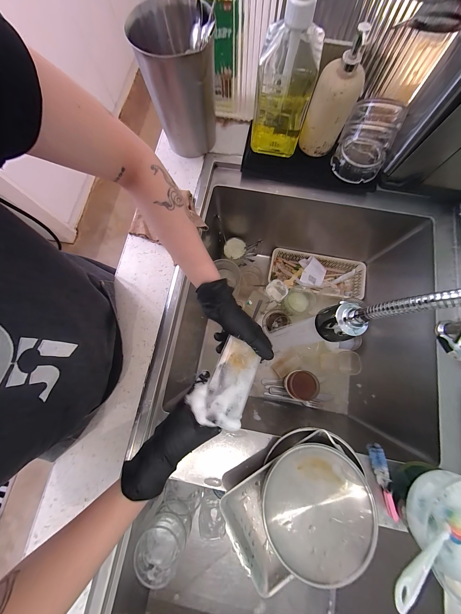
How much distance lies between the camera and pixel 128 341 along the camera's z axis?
39.6 centimetres

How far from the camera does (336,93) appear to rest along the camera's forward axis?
14.03 inches

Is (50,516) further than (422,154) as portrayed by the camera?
No

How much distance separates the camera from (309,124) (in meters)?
0.424

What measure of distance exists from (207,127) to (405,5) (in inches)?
13.49

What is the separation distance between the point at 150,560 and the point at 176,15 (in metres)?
0.977

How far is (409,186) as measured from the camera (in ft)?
1.435

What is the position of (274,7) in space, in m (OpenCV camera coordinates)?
(0.090, -0.605, 0.417)

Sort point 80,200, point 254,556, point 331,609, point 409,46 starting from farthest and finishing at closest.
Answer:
point 80,200 → point 331,609 → point 409,46 → point 254,556

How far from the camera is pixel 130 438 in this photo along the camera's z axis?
1.183 feet

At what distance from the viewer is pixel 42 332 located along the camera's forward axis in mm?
205

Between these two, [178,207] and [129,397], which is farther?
[129,397]

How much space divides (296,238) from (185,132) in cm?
42.7

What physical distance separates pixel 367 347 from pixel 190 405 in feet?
1.849

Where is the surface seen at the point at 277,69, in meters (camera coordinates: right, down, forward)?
(0.076, -0.385, 0.334)

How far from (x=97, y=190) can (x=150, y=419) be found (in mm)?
1518

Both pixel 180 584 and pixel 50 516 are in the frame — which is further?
pixel 180 584

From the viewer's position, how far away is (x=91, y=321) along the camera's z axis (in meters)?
0.279

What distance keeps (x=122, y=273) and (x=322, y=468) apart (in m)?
0.506

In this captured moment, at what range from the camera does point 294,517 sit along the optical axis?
31.7 cm

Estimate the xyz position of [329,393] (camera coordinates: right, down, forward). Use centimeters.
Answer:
(30.7, 27.1, 64.2)

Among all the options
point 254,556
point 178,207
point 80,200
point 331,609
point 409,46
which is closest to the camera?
point 178,207

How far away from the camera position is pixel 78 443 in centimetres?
35.9
